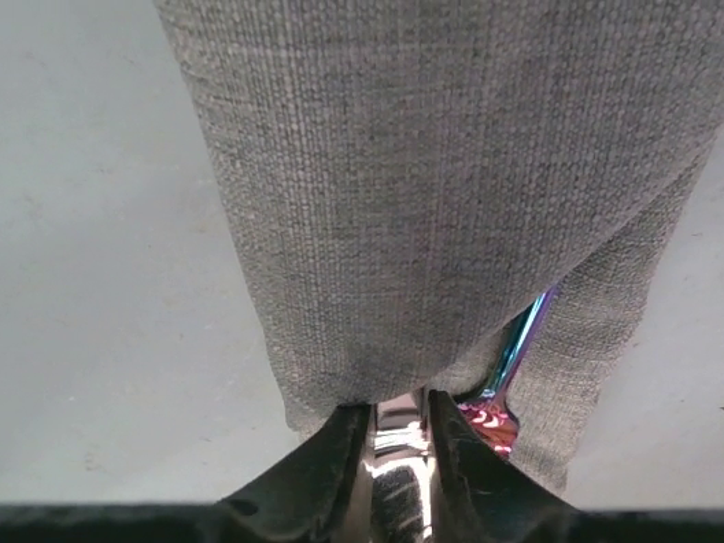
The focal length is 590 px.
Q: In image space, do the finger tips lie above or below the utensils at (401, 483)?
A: Above.
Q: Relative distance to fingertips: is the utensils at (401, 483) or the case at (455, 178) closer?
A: The utensils.
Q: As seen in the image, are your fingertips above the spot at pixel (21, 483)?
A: Yes.
